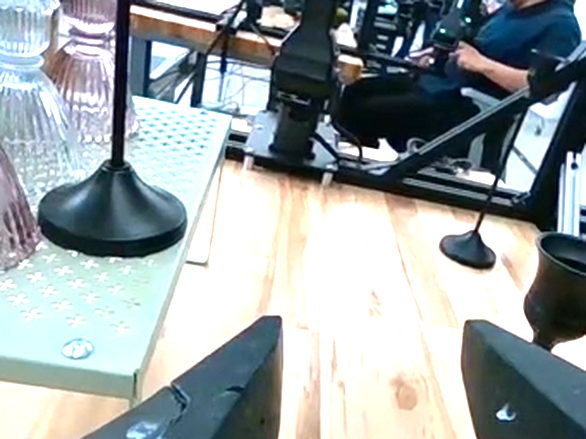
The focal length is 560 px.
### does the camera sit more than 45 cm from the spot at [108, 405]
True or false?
False

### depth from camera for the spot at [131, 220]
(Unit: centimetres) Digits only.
26.5

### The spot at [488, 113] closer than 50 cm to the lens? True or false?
False

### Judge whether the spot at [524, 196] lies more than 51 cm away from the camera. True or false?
True

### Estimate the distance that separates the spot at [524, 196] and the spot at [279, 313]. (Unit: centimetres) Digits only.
49.8

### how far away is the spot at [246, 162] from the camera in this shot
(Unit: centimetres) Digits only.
77.1

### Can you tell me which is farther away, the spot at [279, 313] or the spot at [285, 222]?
spot at [285, 222]

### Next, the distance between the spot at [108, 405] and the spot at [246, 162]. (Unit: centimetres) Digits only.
46.4

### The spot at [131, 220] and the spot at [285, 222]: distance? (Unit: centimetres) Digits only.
38.6

